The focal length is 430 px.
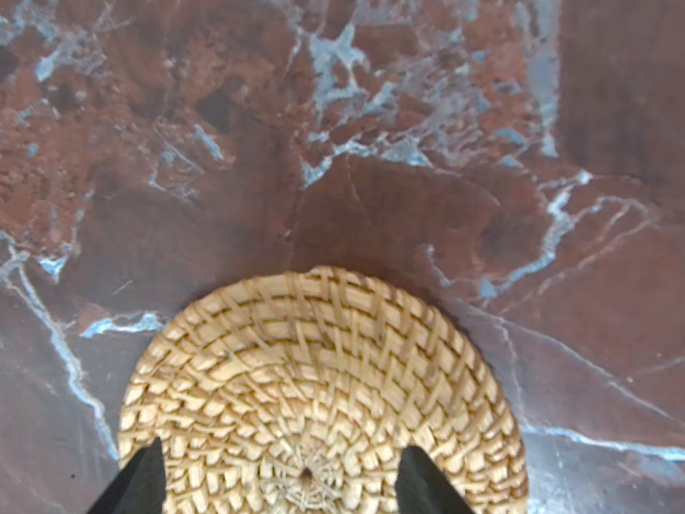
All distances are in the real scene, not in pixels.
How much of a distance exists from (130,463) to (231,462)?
0.123ft

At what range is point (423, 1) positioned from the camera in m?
0.092

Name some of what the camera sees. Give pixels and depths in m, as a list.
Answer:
- rattan coaster (322, 375): 0.110 m

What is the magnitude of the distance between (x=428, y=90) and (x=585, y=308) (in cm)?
5.9

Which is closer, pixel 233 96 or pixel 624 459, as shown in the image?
pixel 233 96

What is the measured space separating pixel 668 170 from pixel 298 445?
0.103 meters

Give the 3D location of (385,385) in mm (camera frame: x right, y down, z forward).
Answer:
(9, 29, 109)

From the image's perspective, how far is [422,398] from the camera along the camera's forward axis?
110mm

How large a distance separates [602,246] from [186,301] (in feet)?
0.327

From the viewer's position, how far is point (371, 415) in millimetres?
111

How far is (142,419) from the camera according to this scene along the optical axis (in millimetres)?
113

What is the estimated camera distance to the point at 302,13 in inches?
3.65

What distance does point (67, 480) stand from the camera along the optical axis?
0.409 ft

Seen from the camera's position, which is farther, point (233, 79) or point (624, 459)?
point (624, 459)

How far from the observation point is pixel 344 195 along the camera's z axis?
10.3 cm

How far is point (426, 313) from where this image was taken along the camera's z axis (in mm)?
106

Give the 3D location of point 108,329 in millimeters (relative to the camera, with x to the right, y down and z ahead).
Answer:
(-65, 19, 112)
